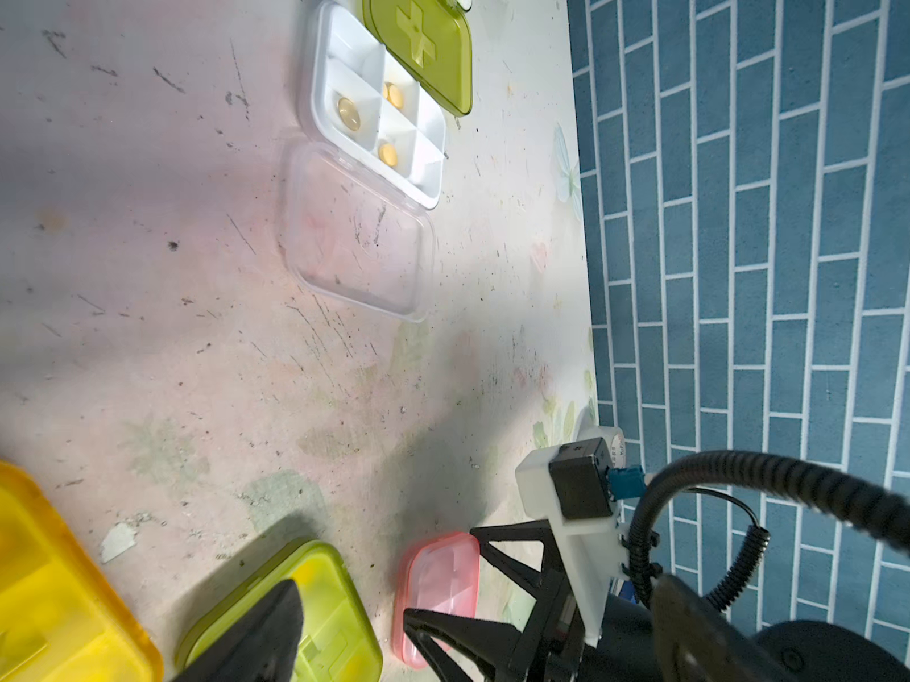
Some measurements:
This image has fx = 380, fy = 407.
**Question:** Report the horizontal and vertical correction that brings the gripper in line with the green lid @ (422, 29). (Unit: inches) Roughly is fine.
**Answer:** 1 inch to the left, then 6 inches up

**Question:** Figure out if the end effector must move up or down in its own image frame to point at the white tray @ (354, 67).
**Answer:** up

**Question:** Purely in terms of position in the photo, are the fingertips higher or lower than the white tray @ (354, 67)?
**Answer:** lower

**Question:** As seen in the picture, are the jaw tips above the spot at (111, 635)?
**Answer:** yes

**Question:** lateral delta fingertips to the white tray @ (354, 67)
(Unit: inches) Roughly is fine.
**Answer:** 3 inches to the left

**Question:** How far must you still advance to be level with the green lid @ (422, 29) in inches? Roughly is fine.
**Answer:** roughly 10 inches

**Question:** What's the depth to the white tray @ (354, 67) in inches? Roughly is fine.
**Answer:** roughly 9 inches

